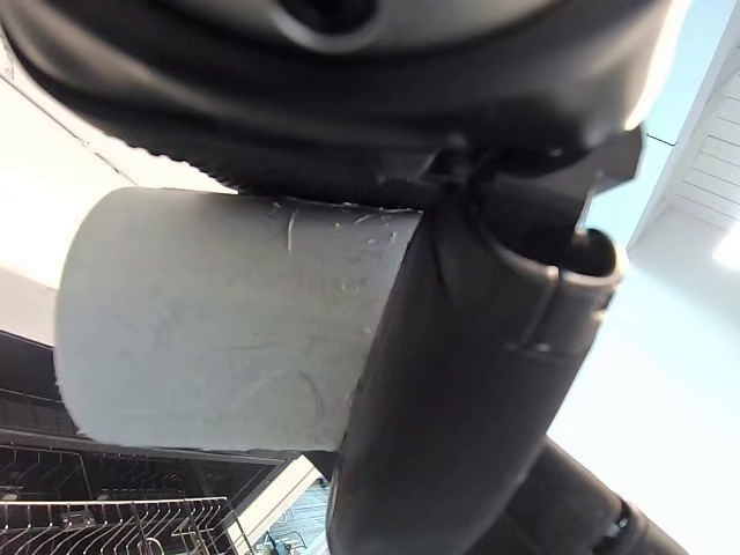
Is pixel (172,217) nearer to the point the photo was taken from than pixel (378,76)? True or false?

False.

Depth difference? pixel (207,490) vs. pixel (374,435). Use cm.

48.9 cm.

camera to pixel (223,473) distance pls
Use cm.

56.1 cm.

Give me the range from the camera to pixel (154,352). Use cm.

7.4 cm.

